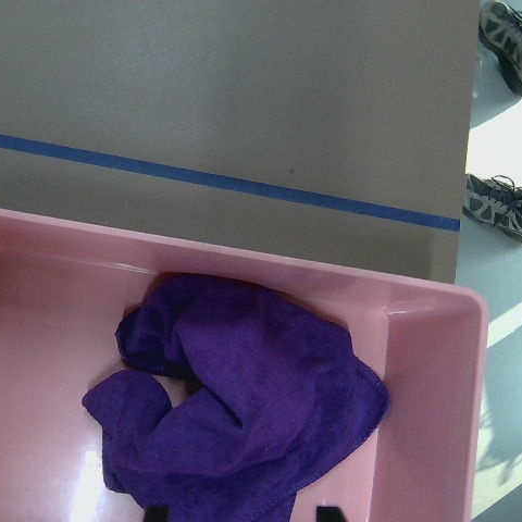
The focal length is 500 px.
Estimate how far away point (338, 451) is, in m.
0.349
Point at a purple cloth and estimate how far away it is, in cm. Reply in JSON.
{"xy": [287, 401], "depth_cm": 31.0}
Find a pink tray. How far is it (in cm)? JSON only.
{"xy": [9, 305], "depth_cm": 36.0}
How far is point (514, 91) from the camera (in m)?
1.274
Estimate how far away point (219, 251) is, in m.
0.280
